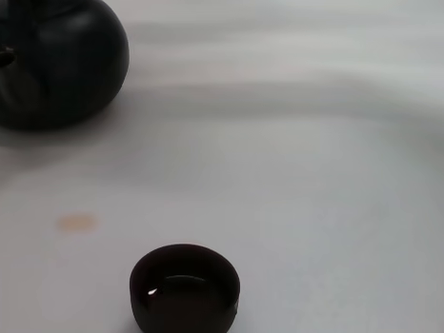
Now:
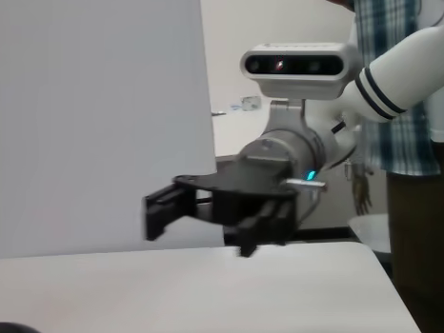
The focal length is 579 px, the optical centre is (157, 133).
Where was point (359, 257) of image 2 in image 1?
[436, 1]
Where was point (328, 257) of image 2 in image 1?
out of view
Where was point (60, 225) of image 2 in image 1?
out of view
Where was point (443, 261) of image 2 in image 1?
out of view
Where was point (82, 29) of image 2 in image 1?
out of view
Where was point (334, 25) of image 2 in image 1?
out of view
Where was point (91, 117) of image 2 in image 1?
out of view
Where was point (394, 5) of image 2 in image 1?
out of view
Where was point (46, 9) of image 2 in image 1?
out of view
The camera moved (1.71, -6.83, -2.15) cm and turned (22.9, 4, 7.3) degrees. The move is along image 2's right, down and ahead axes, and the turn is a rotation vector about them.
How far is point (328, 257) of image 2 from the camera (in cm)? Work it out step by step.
Match in image 1: out of view, so can't triangulate
Depth by eye ≈ 77.0 cm
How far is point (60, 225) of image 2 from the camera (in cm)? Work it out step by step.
Match in image 1: out of view, so can't triangulate
Depth by eye ≈ 90.2 cm
